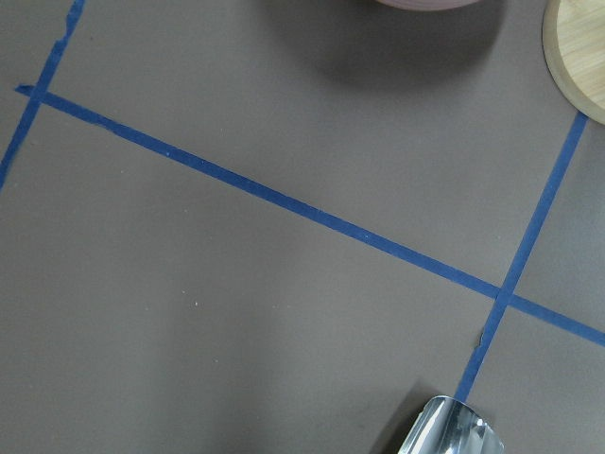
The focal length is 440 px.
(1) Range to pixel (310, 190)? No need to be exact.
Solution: approximately 14 inches
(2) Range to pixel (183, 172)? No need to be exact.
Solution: approximately 14 inches
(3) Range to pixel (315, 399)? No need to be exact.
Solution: approximately 13 inches
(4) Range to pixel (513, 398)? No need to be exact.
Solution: approximately 14 inches
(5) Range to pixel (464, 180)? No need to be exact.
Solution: approximately 14 inches
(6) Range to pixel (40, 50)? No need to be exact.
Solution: approximately 13 inches
